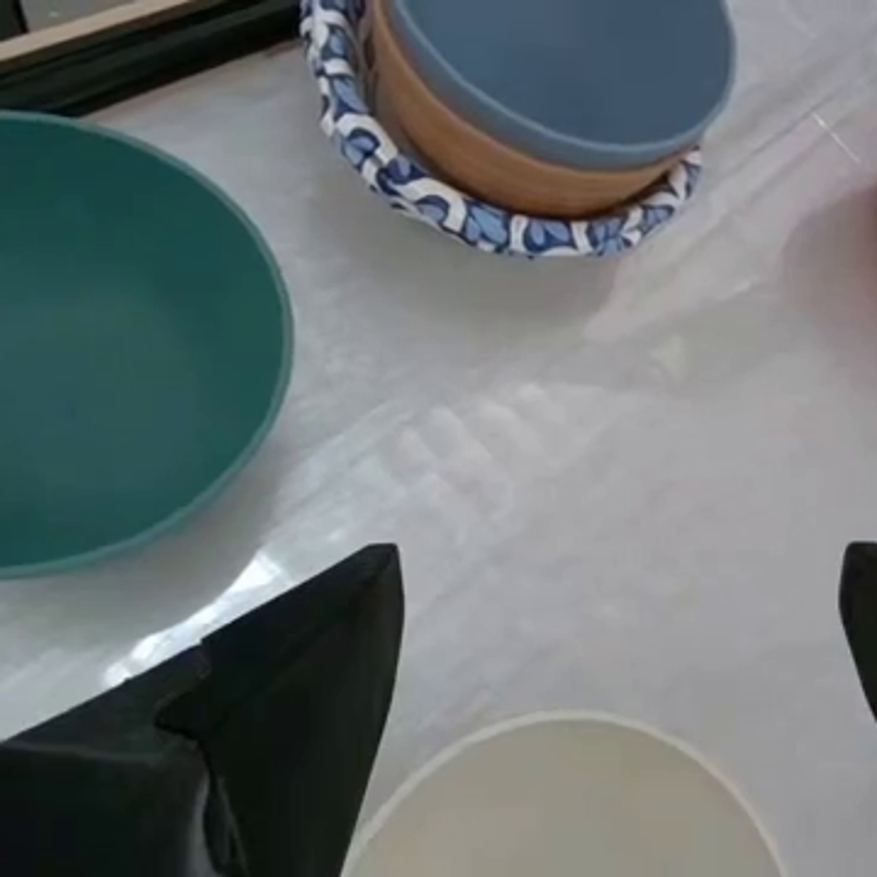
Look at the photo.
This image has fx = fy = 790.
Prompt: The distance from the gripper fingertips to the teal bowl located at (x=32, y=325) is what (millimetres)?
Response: 278 mm.

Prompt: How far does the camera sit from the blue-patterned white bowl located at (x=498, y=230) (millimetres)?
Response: 333 mm.

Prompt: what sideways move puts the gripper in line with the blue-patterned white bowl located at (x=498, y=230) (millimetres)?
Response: 33 mm left.

